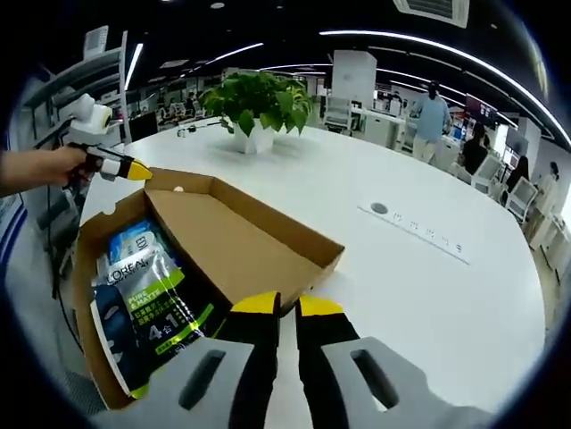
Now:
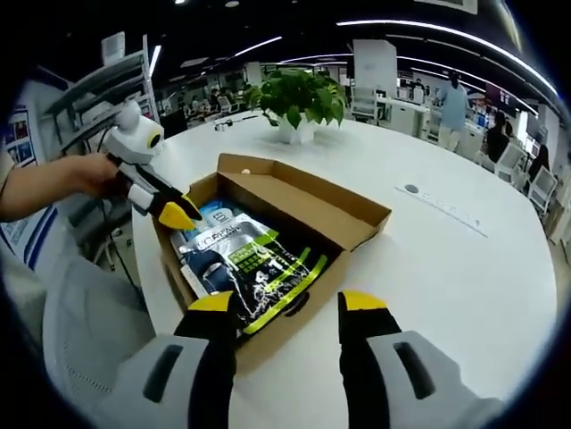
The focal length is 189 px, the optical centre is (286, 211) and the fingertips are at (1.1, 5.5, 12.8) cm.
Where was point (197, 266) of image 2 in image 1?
[101, 305]
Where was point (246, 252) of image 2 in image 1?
[145, 297]
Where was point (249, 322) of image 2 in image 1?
[137, 385]
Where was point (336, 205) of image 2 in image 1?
[276, 236]
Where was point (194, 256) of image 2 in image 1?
[100, 291]
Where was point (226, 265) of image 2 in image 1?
[123, 311]
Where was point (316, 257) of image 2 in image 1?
[218, 320]
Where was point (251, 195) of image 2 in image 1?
[164, 224]
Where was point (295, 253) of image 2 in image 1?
[195, 309]
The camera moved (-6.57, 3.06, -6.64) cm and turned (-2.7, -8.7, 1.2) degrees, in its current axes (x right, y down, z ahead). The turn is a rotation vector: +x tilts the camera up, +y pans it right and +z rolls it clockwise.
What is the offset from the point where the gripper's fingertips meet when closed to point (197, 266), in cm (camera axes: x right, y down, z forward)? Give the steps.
Same point in image 1: (101, 305)
Lens distortion: too large to triangulate
Estimated depth ≈ 20.3 cm
Right of the camera ≈ -10.8 cm
Down from the camera ≈ 6.7 cm
From the fingertips = (right, down, depth) - fingertips = (-10.8, 6.7, 20.3) - (1.1, 5.5, 12.8) = (-11.9, 1.2, 7.5) cm
Would closing now pinch that exact spot? no
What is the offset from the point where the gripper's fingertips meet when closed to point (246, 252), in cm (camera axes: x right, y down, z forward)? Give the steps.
Same point in image 1: (145, 297)
Lens distortion: too large to triangulate
Estimated depth ≈ 22.2 cm
Right of the camera ≈ -4.9 cm
Down from the camera ≈ 5.0 cm
From the fingertips = (right, down, depth) - fingertips = (-4.9, 5.0, 22.2) - (1.1, 5.5, 12.8) = (-6.0, -0.5, 9.4) cm
Would closing now pinch that exact spot? no
